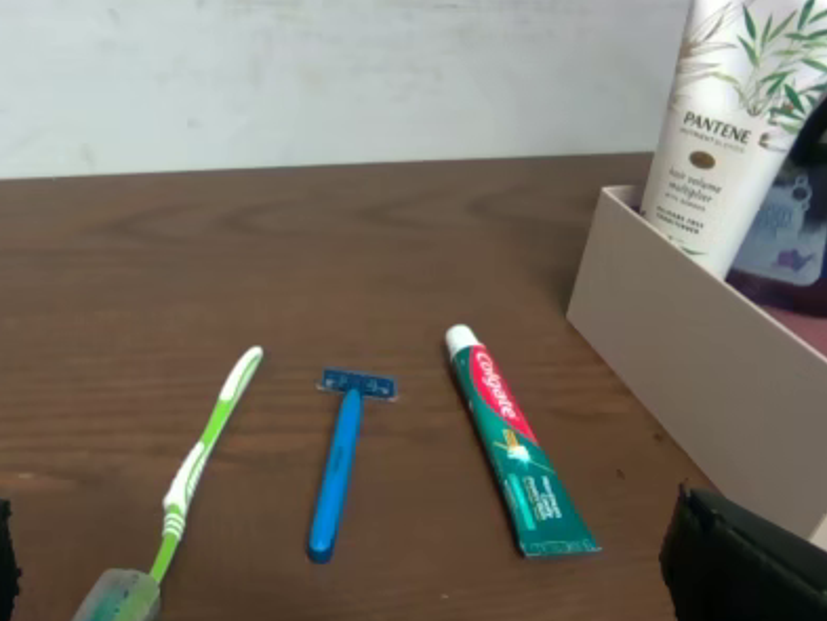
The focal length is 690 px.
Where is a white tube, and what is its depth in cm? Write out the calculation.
Pixel: (773, 22)
Edges: (677, 67), (795, 132)
Size in pixels = sqrt((795 - 677)^2 + (132 - 67)^2) = 135 px
Actual size ≈ 6.0 cm
Depth = focal length * actual size / size in pixels = 690 * 6.0 / 135 = 30.7 cm
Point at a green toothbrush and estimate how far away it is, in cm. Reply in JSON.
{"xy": [118, 611], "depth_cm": 24.6}
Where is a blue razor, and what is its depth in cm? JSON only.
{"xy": [356, 384], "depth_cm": 36.5}
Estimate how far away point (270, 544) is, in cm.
28.8
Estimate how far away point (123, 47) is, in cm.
54.0
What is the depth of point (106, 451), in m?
0.33
